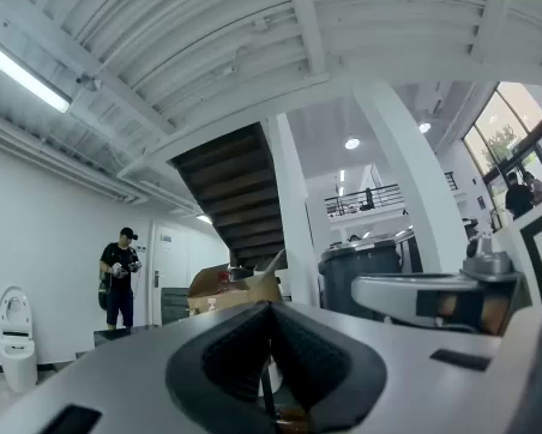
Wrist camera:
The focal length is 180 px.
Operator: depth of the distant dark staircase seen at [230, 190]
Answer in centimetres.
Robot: 241.7 centimetres
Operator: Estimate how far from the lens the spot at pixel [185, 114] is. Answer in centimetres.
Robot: 173.2 centimetres
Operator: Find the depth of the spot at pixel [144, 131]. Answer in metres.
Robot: 1.793 metres
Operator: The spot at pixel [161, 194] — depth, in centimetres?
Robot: 270.2 centimetres
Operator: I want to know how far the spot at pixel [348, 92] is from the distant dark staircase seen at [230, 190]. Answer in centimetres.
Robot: 180.2 centimetres
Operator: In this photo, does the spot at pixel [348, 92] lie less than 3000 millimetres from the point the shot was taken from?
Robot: yes
